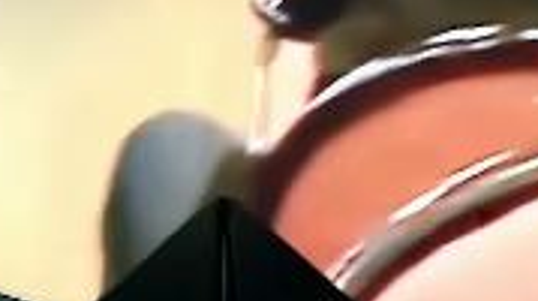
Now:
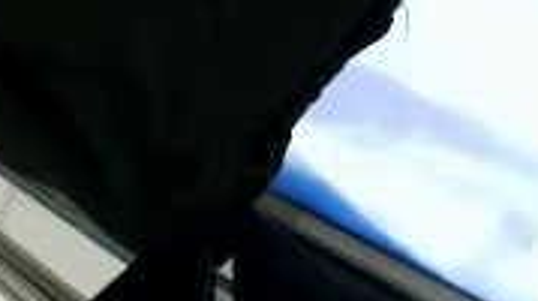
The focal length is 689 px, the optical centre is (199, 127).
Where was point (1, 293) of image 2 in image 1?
out of view
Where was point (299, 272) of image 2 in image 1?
on the gripper
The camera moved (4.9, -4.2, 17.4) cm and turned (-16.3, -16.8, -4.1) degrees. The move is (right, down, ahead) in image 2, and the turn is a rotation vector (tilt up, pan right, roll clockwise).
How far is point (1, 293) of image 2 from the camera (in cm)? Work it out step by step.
In image 1: out of view, so can't triangulate
Depth ≈ 51.4 cm
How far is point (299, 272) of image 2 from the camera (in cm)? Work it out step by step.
In image 1: it moves with the camera, so can't triangulate
Depth ≈ 12.3 cm
